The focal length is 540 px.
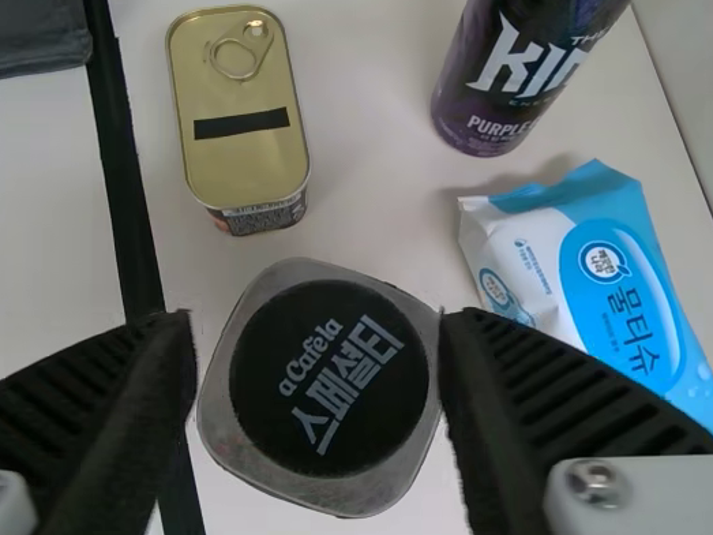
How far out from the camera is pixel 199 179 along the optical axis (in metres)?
0.238

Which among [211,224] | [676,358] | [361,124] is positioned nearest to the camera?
[676,358]

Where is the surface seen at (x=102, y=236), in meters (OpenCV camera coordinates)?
(-0.131, -0.016, 0.276)

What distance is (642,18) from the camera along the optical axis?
336mm

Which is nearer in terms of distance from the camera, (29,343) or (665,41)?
(29,343)

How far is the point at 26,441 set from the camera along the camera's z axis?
7.5 cm

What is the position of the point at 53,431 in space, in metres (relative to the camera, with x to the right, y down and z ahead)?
(-0.045, 0.024, 0.077)

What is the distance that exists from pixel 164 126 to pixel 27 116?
0.239 ft

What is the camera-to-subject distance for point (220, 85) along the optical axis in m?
0.251

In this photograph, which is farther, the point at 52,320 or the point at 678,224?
the point at 678,224

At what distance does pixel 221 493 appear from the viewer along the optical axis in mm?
250

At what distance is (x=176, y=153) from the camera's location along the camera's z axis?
0.954ft

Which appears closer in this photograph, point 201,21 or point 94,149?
point 201,21

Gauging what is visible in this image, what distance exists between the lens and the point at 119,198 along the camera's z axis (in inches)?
11.11

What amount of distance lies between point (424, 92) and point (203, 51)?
0.125 metres

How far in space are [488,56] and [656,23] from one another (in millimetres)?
173

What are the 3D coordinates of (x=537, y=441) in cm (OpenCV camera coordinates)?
(2.6, 2.5, 7.7)

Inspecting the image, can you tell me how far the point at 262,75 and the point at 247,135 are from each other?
0.104 ft

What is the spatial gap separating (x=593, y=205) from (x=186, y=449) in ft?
0.735

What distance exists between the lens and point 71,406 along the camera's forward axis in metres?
0.084

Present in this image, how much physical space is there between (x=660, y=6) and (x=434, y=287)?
0.220m

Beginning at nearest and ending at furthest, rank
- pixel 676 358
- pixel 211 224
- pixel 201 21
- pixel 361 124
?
1. pixel 676 358
2. pixel 201 21
3. pixel 211 224
4. pixel 361 124

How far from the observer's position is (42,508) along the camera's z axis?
0.065m
